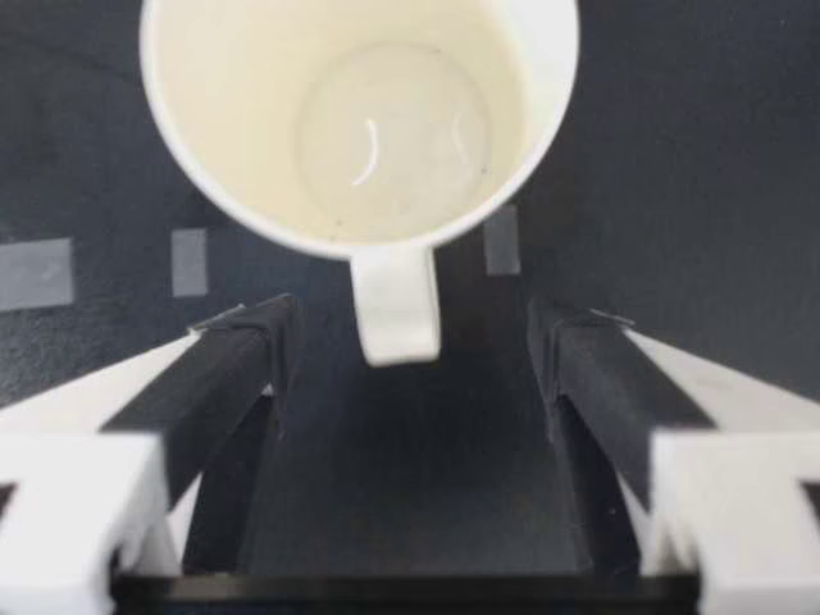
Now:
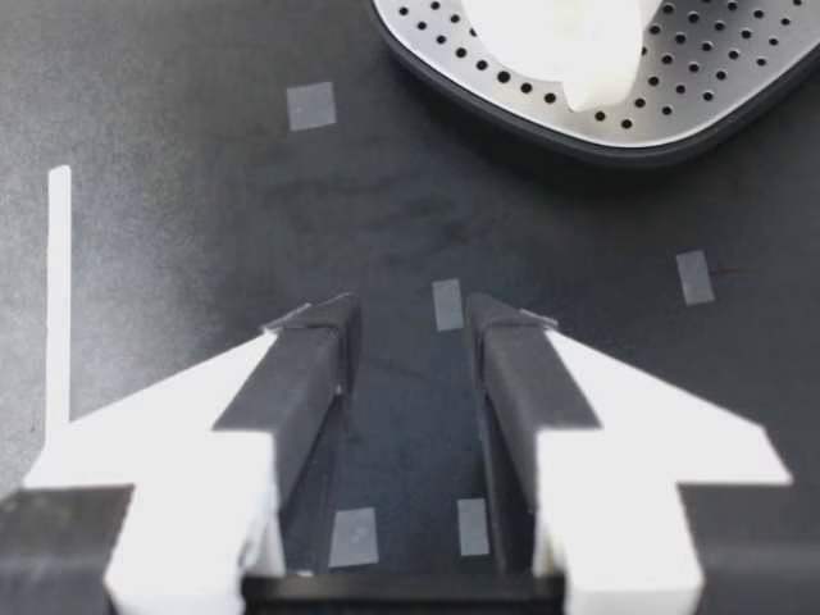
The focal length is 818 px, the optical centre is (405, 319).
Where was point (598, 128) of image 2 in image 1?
out of view
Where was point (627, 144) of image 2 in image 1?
out of view
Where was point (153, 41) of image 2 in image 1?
out of view
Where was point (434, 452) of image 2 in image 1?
[145, 173]
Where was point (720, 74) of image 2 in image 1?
out of view
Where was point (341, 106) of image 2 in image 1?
out of view
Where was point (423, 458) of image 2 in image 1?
[130, 179]
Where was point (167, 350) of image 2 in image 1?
out of view
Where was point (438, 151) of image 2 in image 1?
out of view
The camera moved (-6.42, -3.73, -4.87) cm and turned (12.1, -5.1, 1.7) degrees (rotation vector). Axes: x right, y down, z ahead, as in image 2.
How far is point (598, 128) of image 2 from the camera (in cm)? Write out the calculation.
Same point in image 1: out of view, so can't triangulate
Estimated depth ≈ 27.4 cm
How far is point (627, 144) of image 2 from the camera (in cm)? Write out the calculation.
Same point in image 1: out of view, so can't triangulate
Estimated depth ≈ 27.2 cm
